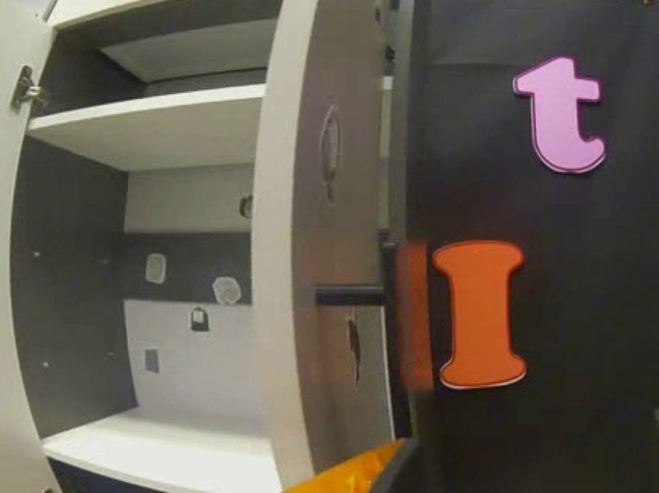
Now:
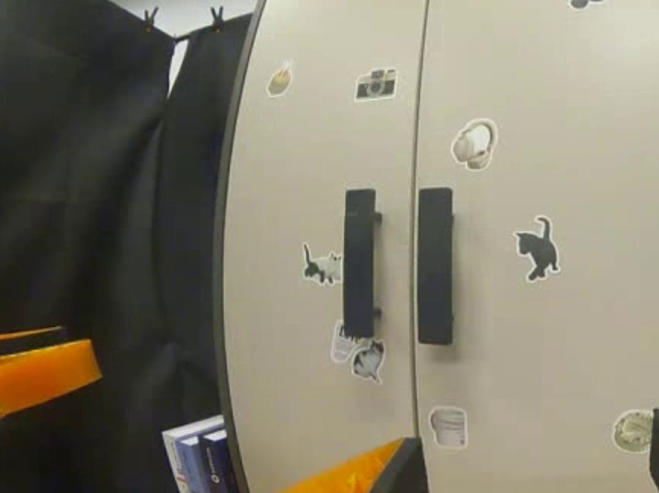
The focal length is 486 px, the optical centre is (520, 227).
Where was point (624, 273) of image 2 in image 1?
hidden
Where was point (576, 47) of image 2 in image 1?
hidden
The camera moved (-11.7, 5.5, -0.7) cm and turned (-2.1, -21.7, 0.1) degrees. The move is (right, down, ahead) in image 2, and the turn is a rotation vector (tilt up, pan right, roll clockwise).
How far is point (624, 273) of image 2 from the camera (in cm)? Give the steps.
In image 1: hidden, so can't triangulate
Depth by eye ≈ 42.3 cm
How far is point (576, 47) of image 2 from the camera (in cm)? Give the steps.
In image 1: hidden, so can't triangulate
Depth by eye ≈ 45.8 cm
